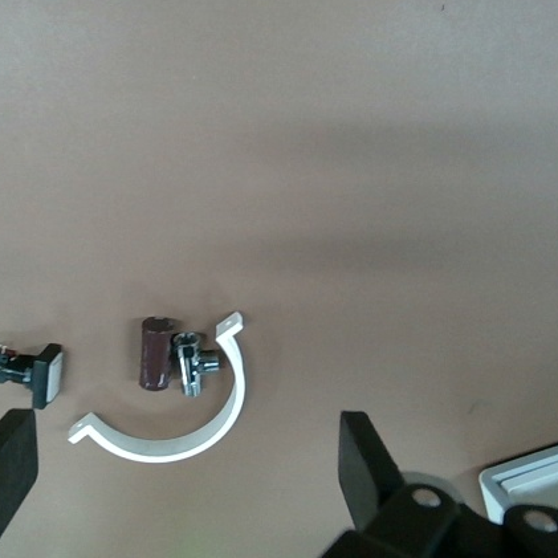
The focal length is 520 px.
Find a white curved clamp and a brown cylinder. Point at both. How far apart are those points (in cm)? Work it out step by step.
White curved clamp: pixel (146, 451), depth ≈ 49.6 cm
Brown cylinder: pixel (155, 359), depth ≈ 45.2 cm
Offset across the image ≈ 10.0 cm
Depth offset = 49.6 − 45.2 = 4.4 cm
Distance = √(offset across the image² + depth offset²) = √(10.0² + 4.4²) = 10.9 cm
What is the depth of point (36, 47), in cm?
39.4
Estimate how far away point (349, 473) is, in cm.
14.3
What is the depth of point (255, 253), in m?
0.46
